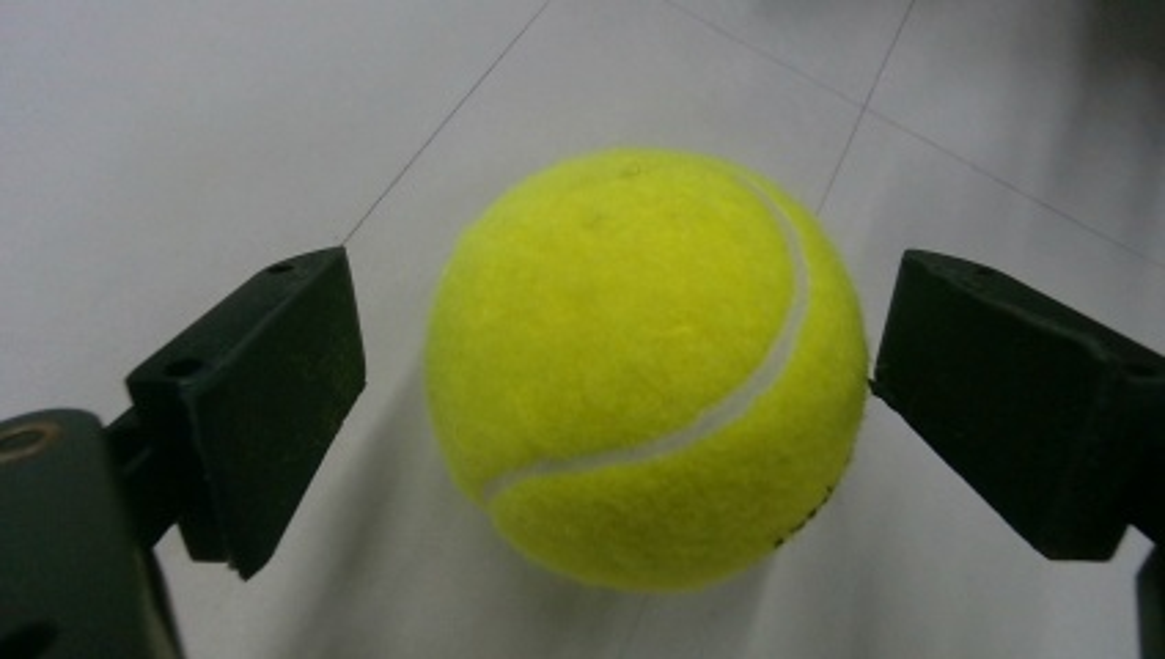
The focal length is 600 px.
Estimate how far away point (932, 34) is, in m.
0.187
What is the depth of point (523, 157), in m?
0.146
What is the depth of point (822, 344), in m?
0.072
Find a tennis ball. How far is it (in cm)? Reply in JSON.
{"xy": [644, 350], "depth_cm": 6.5}
